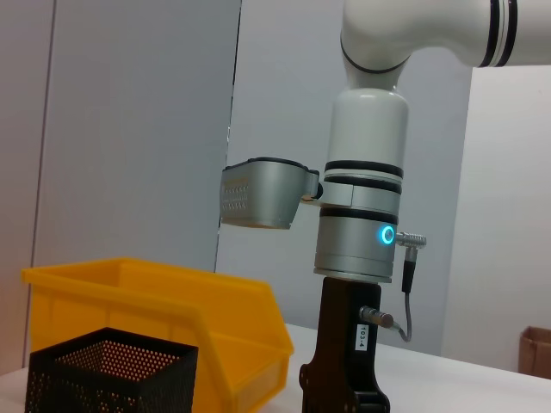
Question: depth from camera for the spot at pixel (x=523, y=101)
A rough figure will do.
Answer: 249 centimetres.

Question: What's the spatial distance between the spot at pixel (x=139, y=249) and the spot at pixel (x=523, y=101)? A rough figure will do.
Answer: Around 230 centimetres.

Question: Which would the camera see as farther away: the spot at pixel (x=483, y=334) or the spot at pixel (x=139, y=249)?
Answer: The spot at pixel (x=483, y=334) is the more distant one.

